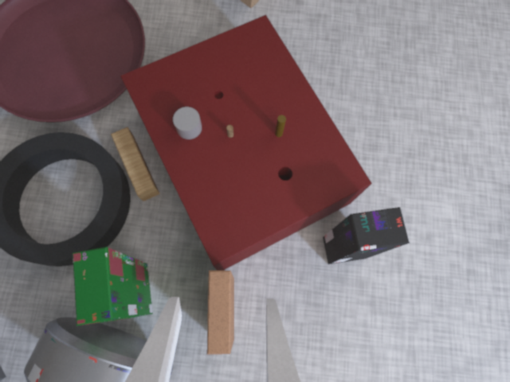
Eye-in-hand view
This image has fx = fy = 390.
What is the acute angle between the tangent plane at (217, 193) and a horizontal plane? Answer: About 0 deg
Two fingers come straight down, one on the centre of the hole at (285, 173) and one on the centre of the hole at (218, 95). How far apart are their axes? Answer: About 0.077 m
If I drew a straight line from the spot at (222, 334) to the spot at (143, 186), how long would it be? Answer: About 0.142 m
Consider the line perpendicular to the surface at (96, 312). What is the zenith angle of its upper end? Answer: About 0 deg
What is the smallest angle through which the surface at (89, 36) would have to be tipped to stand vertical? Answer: About 90 deg
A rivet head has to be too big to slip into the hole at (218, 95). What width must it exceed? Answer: About 0.007 m
